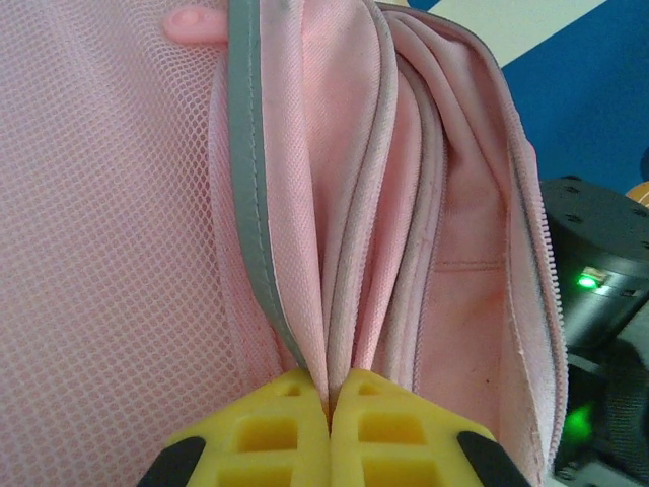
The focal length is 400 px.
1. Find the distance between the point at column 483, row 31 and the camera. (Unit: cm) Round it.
That's 48 centimeters.
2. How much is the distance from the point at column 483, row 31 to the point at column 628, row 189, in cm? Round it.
Somewhere around 25 centimeters.
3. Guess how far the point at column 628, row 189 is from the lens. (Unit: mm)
It's 467 millimeters away.
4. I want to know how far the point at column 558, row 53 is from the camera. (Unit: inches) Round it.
Looks like 18 inches.
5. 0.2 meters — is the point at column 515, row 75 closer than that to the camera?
Nope.
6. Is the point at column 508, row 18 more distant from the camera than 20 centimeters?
Yep.
